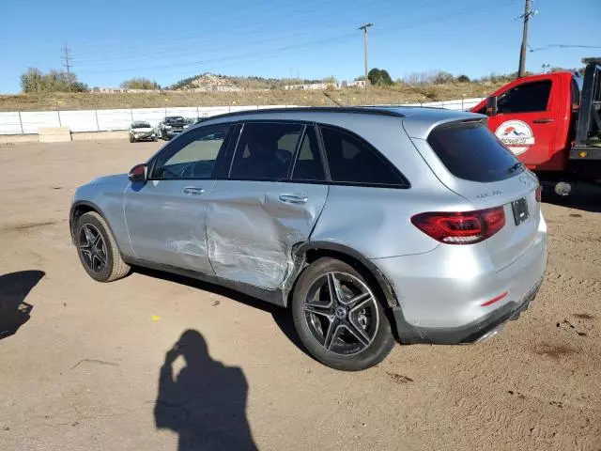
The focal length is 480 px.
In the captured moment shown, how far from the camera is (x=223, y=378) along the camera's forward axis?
130 inches

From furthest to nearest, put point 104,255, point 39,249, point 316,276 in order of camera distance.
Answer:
point 39,249 > point 104,255 > point 316,276

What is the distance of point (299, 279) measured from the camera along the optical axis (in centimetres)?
343

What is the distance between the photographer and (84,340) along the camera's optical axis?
390 centimetres

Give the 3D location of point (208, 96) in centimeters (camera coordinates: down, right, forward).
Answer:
(-1686, -1195, 6278)

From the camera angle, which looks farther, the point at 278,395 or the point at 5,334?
the point at 5,334

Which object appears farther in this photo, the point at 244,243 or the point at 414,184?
the point at 244,243

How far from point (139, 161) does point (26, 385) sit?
16.4 meters

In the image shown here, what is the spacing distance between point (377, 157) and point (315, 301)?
1068 millimetres

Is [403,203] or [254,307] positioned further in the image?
[254,307]

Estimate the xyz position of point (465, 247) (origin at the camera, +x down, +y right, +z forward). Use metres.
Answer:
(0.13, 0.94, 2.75)

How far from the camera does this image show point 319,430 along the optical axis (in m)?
2.75

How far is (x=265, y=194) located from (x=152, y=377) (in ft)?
4.95

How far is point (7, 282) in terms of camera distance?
5.29 m

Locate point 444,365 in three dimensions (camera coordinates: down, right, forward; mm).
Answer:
(981, 1014, 3385)

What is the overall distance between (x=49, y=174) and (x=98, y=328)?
13.4 m

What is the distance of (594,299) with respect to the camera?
4.36 meters

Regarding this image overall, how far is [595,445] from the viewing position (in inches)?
99.8

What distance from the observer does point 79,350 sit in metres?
3.73

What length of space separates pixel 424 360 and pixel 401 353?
179 mm

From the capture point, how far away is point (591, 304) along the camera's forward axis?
424 cm

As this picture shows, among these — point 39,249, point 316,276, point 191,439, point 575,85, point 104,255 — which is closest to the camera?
point 191,439

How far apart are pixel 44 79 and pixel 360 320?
85.7 m
